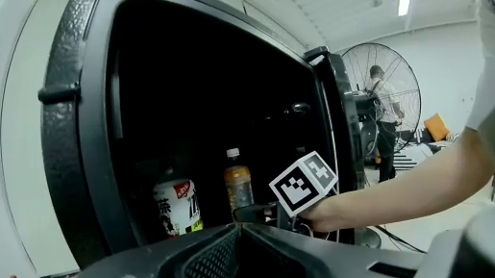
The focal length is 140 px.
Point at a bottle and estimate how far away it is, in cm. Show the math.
Pixel: (236, 175)
Edges: (225, 181), (250, 176)
Size in the image = √((250 - 225)² + (181 - 176)²) = 25 px
Physical size ≈ 5.8 cm
Depth = focal length · physical size / size in the image = 140 · 5.8 / 25 = 32.5 cm
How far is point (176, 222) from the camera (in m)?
0.23
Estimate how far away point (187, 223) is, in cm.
24.0
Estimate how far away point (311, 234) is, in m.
0.23
